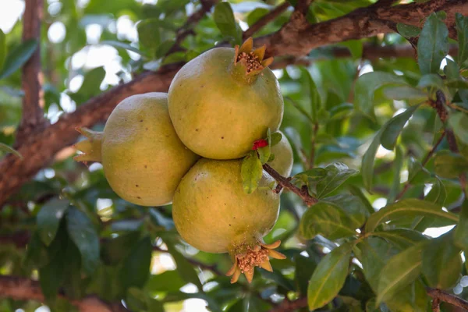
> Is the green leaf @ 408,212 more in the foreground than the twig @ 423,164? True or false?
True
> Any idea how far the pomegranate cluster @ 201,153 is from the pomegranate crown @ 253,260?
8.0 cm
> Out of pixel 115,250 and the green pomegranate @ 139,150, which is closer in?
The green pomegranate @ 139,150
> Of pixel 35,143 and the pomegranate cluster @ 201,153, which is a longer way from the camera?
Pixel 35,143
> What depth does the camera see the pomegranate crown @ 253,260 at?
50.6 cm
> Estimate the real-world distance between the green leaf @ 408,212 and the twig @ 423,164.
17.6 cm
